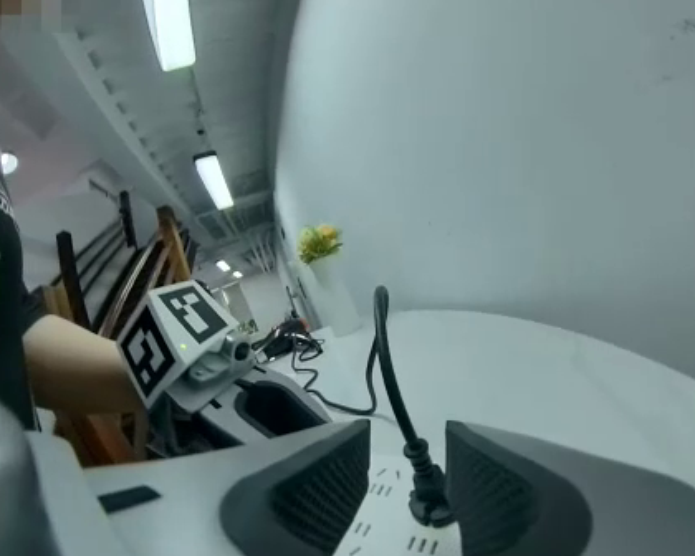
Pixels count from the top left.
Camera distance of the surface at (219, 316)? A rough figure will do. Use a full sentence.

Along the camera's viewing axis, the surface at (219, 316) is 229 mm out.

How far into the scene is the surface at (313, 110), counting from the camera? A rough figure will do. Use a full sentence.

The camera sees the surface at (313, 110) at a depth of 1103 mm.

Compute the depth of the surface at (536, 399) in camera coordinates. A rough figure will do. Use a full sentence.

The surface at (536, 399) appears at a camera distance of 171 mm.

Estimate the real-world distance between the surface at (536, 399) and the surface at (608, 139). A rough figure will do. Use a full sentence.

The vector from the surface at (536, 399) to the surface at (608, 139) has a length of 320 mm.

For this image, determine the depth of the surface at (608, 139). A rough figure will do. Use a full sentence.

The z-distance from the camera to the surface at (608, 139) is 181 mm.

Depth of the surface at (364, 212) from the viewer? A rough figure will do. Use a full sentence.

From the lens, the surface at (364, 212) is about 922 mm away.

